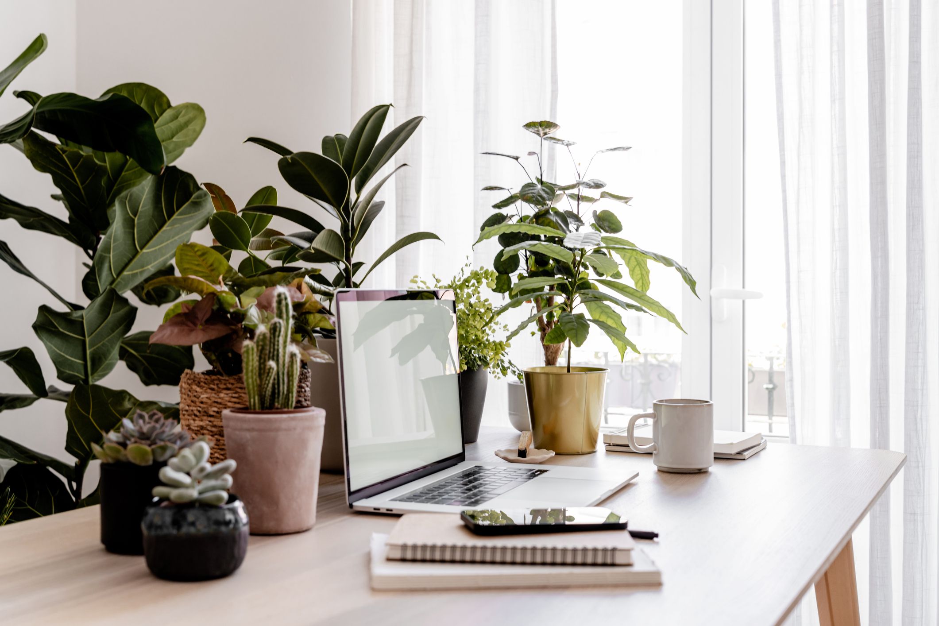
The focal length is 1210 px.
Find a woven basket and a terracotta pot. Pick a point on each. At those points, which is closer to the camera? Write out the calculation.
Woven basket: pixel (220, 399), depth ≈ 117.4 cm
Terracotta pot: pixel (330, 405), depth ≈ 140.9 cm
Depths: 117.4 < 140.9
Answer: woven basket
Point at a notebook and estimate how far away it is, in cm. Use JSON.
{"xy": [500, 574], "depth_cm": 97.0}
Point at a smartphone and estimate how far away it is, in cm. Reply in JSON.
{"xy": [541, 520], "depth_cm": 103.0}
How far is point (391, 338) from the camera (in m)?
1.29
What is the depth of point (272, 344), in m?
1.07
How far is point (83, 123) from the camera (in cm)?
153.2
